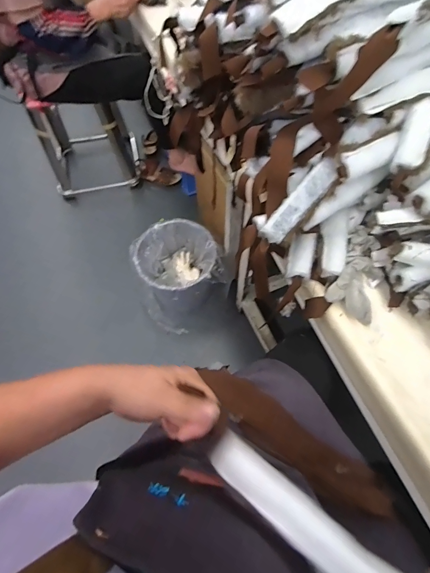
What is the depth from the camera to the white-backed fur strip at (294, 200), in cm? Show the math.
Opposite edges: (335, 161), (266, 239)
Real size across the view ≈ 14.1 cm
Size in pixels = √((335 - 266)² + (239 - 161)²) = 104 px
Focal length ≈ 330 px
Depth = focal length · real size / size in pixels = 330 · 14.1 / 104 = 44.7 cm
